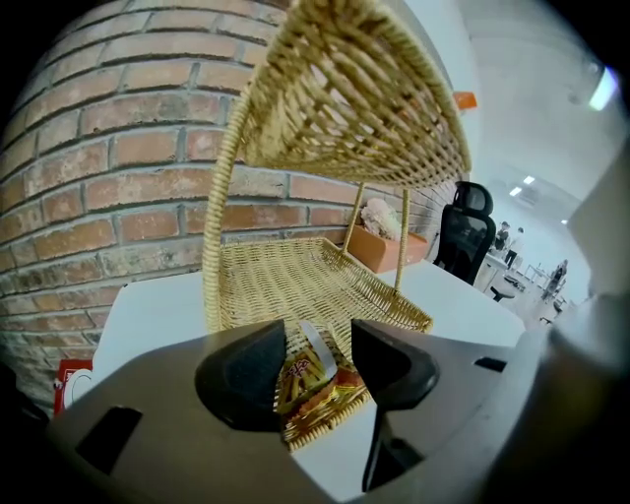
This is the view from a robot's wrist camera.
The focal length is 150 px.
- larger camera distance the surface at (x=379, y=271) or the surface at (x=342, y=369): The surface at (x=379, y=271)
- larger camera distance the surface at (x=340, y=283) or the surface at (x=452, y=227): The surface at (x=452, y=227)
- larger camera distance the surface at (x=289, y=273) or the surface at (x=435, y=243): The surface at (x=435, y=243)
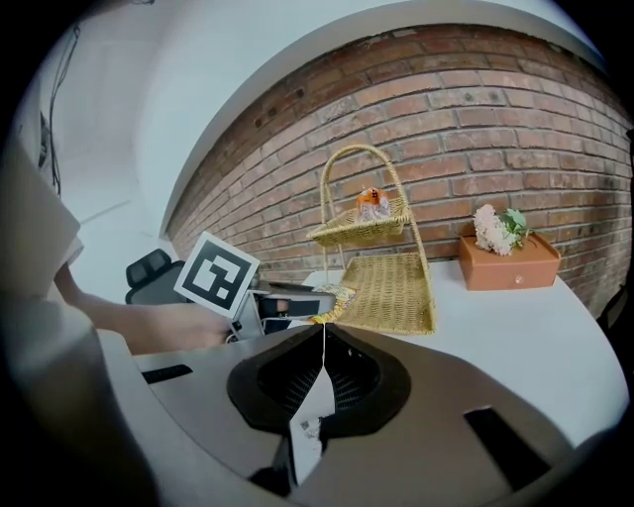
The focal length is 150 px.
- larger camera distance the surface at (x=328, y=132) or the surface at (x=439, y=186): The surface at (x=328, y=132)
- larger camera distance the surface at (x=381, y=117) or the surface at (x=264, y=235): The surface at (x=264, y=235)
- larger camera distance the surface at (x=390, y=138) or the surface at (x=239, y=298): The surface at (x=390, y=138)
